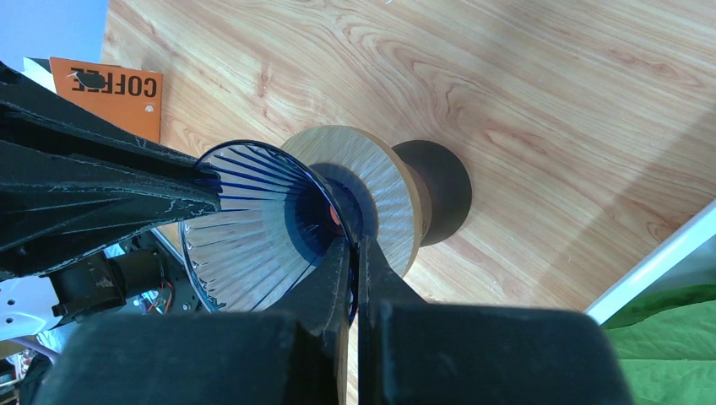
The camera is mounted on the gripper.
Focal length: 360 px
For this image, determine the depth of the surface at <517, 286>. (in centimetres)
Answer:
29.2 centimetres
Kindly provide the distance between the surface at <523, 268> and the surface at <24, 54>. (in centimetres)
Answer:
71.4 centimetres
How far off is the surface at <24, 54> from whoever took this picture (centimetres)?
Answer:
52.6 centimetres
